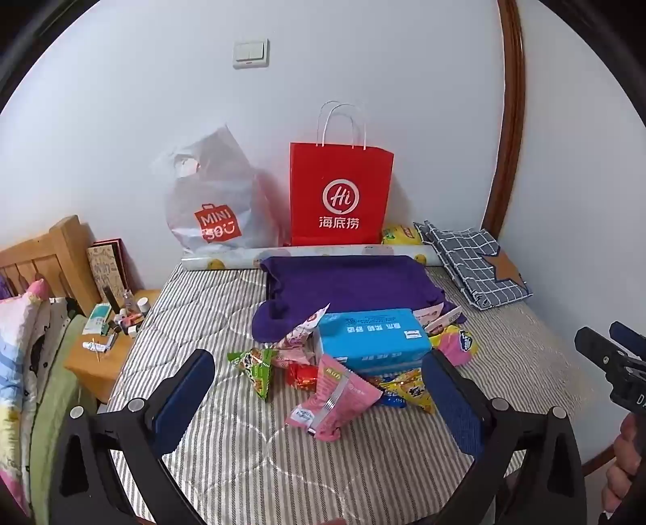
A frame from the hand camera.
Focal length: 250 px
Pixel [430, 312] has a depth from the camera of 36.2 centimetres.
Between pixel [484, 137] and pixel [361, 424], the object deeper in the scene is pixel [484, 137].
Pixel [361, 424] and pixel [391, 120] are 67.4 centimetres apart.
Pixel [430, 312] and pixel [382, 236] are 32.1 centimetres apart.
